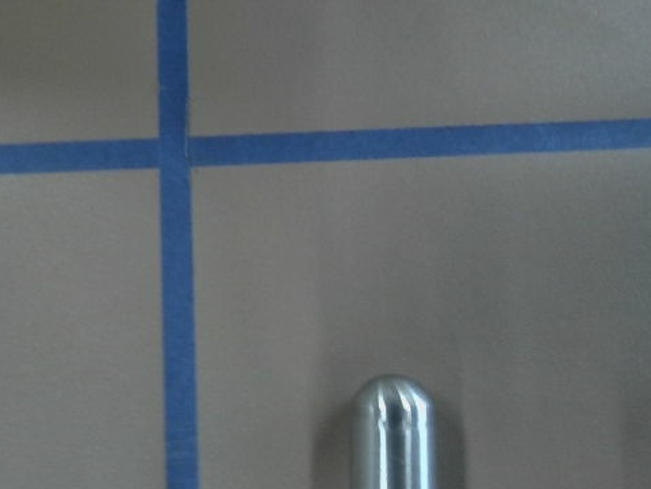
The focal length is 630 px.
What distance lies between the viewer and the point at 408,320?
194 millimetres

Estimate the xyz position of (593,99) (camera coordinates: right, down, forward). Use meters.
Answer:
(0.087, -0.047, 0.204)

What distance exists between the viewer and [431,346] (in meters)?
0.192

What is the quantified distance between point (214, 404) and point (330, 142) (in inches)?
3.51

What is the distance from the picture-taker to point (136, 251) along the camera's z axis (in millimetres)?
197

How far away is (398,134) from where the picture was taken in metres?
0.202

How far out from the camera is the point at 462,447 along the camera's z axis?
18.8 cm

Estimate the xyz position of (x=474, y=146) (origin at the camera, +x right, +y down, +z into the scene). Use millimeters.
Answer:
(48, -31, 202)

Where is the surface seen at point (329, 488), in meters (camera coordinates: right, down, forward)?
(0.001, 0.073, 0.187)

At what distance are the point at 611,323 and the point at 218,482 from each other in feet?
0.425

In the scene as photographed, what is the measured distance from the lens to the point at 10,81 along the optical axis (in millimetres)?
205

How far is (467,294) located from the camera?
195mm

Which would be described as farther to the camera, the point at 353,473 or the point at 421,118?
the point at 421,118

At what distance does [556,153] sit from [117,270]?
0.472 ft

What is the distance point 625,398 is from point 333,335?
0.092 m

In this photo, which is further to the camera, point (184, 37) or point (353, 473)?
point (184, 37)

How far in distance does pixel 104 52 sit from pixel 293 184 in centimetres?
7.5

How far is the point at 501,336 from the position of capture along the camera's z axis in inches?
7.59

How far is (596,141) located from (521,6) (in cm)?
5.1

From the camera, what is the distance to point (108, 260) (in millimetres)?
197
